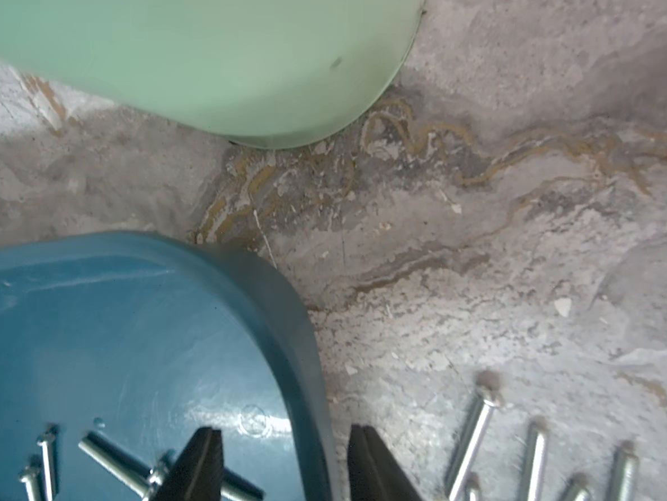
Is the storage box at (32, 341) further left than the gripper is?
yes
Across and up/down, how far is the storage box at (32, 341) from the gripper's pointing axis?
12.5 cm left, 3.8 cm down
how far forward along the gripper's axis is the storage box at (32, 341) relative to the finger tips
7.7 cm
